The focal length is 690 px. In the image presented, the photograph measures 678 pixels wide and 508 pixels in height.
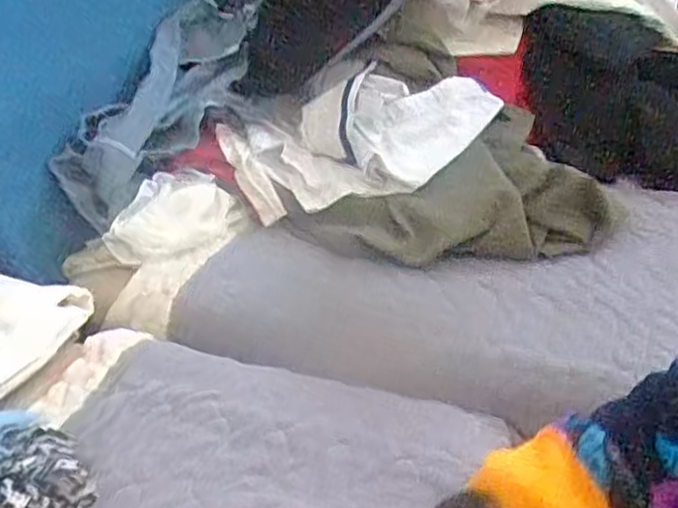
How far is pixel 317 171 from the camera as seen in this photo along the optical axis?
2.510ft

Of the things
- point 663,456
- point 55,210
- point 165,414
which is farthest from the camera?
point 55,210

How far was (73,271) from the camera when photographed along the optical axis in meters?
0.765

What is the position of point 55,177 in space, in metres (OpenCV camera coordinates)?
(-0.288, -0.079, 0.740)

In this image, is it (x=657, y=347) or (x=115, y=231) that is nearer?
(x=657, y=347)

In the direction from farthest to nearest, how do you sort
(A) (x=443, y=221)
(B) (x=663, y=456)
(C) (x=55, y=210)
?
(C) (x=55, y=210), (A) (x=443, y=221), (B) (x=663, y=456)

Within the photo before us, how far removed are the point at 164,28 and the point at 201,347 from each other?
0.438 meters

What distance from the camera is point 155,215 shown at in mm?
727

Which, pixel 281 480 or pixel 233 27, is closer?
pixel 281 480

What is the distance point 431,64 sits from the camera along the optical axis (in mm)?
810

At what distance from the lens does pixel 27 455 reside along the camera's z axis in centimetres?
48.6

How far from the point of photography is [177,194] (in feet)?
2.445

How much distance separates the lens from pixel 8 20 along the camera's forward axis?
0.732 m

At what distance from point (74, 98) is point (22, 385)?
31.7 cm

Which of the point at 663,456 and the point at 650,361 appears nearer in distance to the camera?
the point at 663,456

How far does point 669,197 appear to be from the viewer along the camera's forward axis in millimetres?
712

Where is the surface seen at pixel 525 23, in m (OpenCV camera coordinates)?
(0.233, -0.289, 0.843)

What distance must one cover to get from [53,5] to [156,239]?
0.285 m

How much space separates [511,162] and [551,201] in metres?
0.066

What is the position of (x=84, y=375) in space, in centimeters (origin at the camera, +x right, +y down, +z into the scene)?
(-20.6, 9.9, 59.5)

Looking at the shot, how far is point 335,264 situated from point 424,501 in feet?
0.861

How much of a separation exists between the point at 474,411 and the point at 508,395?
0.032 metres

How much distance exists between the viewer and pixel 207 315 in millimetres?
660
